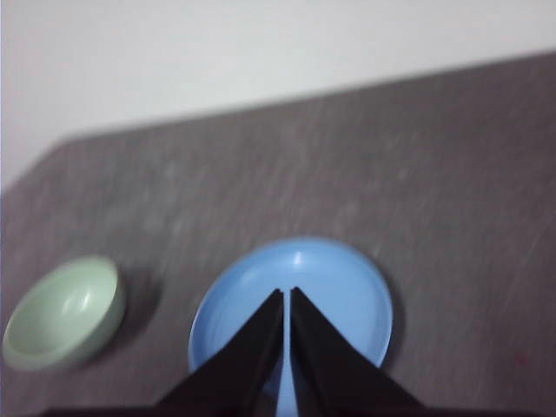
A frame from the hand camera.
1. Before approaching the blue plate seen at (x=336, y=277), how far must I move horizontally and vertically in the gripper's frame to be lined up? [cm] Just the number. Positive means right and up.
[5.5, -15.0]
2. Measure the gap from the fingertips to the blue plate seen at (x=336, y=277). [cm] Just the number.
30.5
